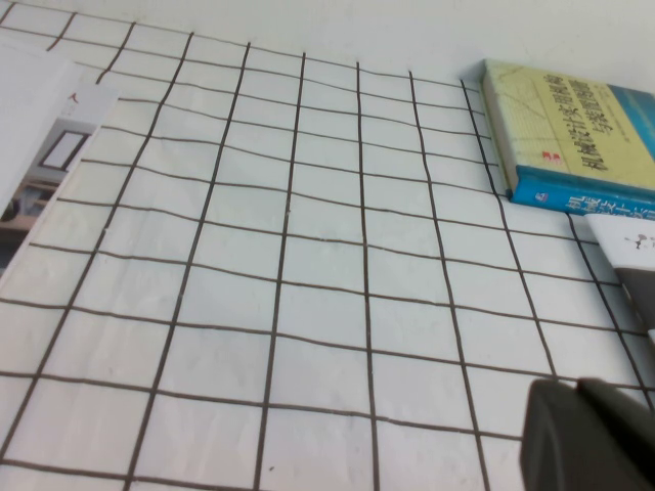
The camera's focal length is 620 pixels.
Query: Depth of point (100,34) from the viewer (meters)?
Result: approximately 0.497 m
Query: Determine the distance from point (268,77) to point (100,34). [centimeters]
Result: approximately 13.6 cm
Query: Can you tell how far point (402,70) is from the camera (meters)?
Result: approximately 0.560 m
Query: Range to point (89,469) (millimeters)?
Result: approximately 240 mm
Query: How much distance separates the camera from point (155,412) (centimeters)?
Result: approximately 26.2 cm
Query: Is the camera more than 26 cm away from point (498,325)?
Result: yes
